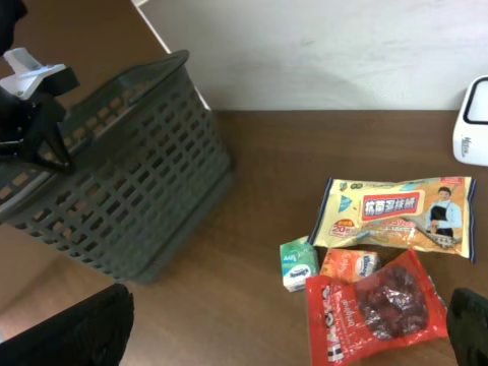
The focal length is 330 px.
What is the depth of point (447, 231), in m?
0.421
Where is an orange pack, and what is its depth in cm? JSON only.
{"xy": [349, 264], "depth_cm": 44.9}
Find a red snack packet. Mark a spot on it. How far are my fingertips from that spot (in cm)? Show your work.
Where the fingertips would meet: at (288, 303), depth ≈ 9.5 cm
Red snack packet: at (376, 314), depth ≈ 37.4 cm
Forward = object depth - fingertip depth = 37.4 - 9.5 = 27.9 cm
Right of the fingertips ≈ 10.0 cm
Down from the fingertips ≈ 11.6 cm
Total distance = √(forward² + right² + down²) = √(27.9² + 10.0² + 11.6²) = 31.8 cm
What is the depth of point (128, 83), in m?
0.779
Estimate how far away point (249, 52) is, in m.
0.833
